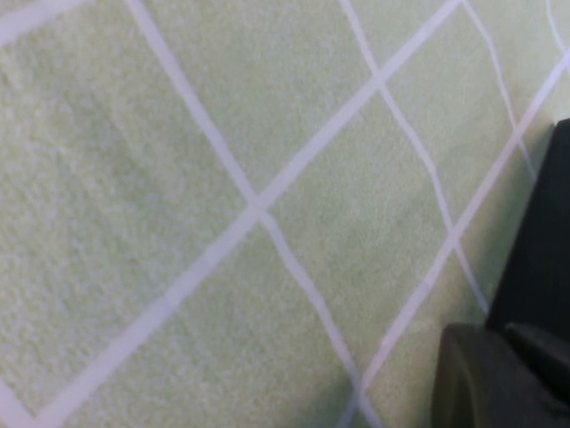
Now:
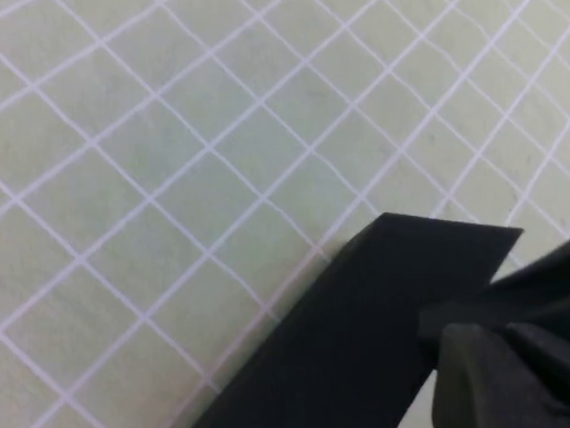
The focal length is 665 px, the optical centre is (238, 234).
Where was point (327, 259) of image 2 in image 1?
[527, 163]
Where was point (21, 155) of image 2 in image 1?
out of view
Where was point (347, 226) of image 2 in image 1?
[550, 109]
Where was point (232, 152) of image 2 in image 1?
out of view
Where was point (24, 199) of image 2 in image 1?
out of view
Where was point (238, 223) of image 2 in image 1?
[426, 38]
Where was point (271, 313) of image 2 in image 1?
[457, 253]
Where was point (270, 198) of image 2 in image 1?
[470, 7]
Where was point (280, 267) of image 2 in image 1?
[474, 157]
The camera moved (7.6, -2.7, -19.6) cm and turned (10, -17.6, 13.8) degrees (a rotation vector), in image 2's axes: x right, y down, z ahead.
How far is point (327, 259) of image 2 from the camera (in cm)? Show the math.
In image 1: (527, 163)
Lens distortion: small
Without the rotation = (527, 163) rotated by (-10, 17.6, -13.8) degrees = (791, 169)
Parallax in x = 791 - 327 = 464 px
Pixels from centre = 791 - 238 = 553 px
Depth = (focal length * move right - pixels from centre * move ahead) / parallax = (665 * 7.6 - 553 * (-19.6)) / 464 = (5054 - (-10838.8)) / 464 = 15892.8 / 464 = 34.3 cm
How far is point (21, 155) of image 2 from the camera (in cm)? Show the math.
In image 1: out of view, so can't triangulate
Depth by eye ~ 30.3 cm
